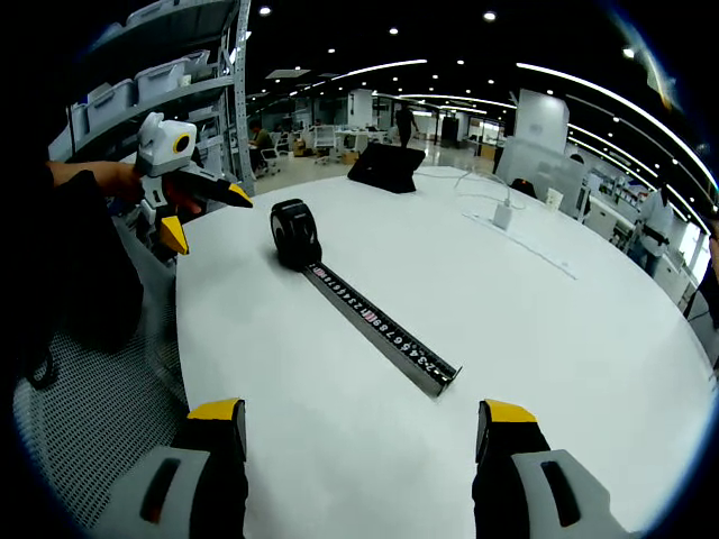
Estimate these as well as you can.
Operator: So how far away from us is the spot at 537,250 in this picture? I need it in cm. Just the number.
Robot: 39.4
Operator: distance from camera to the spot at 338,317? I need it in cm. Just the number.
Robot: 25.1
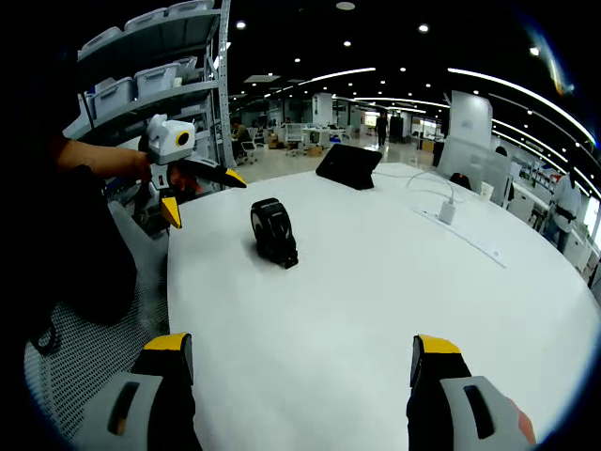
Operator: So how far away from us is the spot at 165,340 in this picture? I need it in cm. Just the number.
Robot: 6.1
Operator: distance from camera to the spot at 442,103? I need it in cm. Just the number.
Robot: 357.1
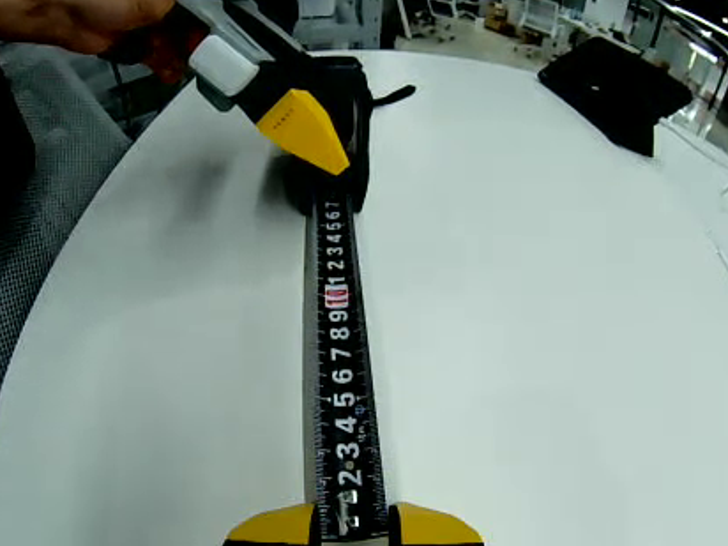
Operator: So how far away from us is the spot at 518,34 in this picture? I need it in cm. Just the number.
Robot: 367.1
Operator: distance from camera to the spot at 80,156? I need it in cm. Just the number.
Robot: 25.8
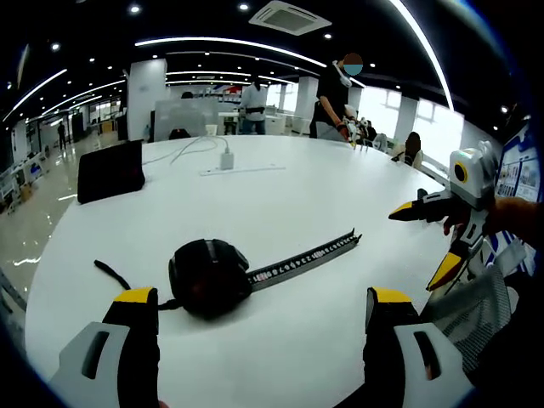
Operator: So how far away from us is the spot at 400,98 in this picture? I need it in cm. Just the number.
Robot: 372.3
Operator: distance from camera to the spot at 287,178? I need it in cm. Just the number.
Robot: 55.8
